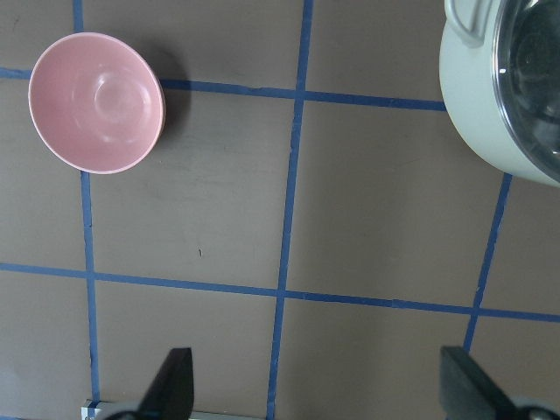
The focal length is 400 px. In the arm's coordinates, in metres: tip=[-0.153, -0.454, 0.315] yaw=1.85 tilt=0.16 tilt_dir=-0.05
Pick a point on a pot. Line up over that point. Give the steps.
Pot: at (500, 44)
Going straight down, the gripper lands at: (307, 190)
Gap right in the picture ≈ 0.143 m
Gap up in the picture ≈ 0.139 m
Picture right, in the arm's axes = (cos(yaw), sin(yaw)) = (cos(1.85), sin(1.85)) = (-0.276, 0.961)
Picture up, in the arm's axes = (-sin(yaw), cos(yaw)) = (-0.961, -0.276)
Move = gap right × picture right + gap up × picture up = 0.143 × (-0.276, 0.961) + 0.139 × (-0.961, -0.276) = (-0.173, 0.099) m
New position = tip + move = (-0.153, -0.454) + (-0.173, 0.099) = (-0.326, -0.355) m
Length of the move = √((-0.173)² + 0.099²) = 0.199 m
Lined up to begin with (within 0.02 m)? 0.199 ≥ 0.02, so no
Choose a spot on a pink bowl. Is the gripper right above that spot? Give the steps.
Pink bowl: at (98, 105)
Going straight down, the gripper lands at: (307, 190)
Gap right in the picture ≈ -0.224 m
Gap up in the picture ≈ 0.099 m
Picture right, in the arm's axes = (cos(yaw), sin(yaw)) = (cos(1.85), sin(1.85)) = (-0.276, 0.961)
Picture up, in the arm's axes = (-sin(yaw), cos(yaw)) = (-0.961, -0.276)
Move = gap right × picture right + gap up × picture up = -0.224 × (-0.276, 0.961) + 0.099 × (-0.961, -0.276) = (-0.033, -0.243) m
New position = tip + move = (-0.153, -0.454) + (-0.033, -0.243) = (-0.186, -0.697) m
Length of the move = √((-0.033)² + (-0.243)²) = 0.245 m
Lined up (within 0.02 m)? 0.245 ≥ 0.02, so no
